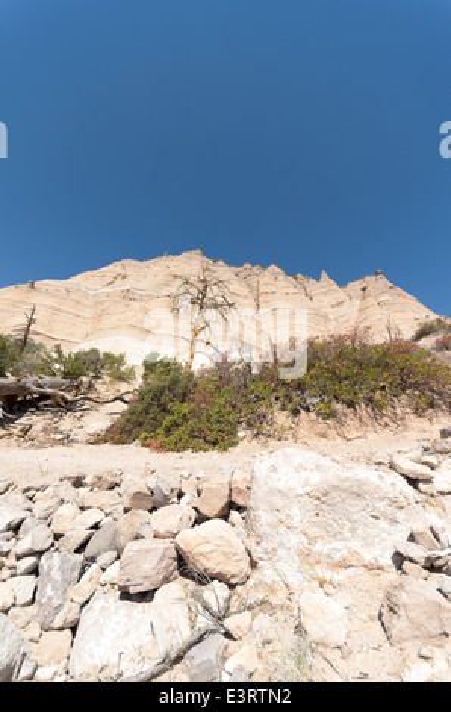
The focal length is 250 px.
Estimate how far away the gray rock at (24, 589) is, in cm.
254.1
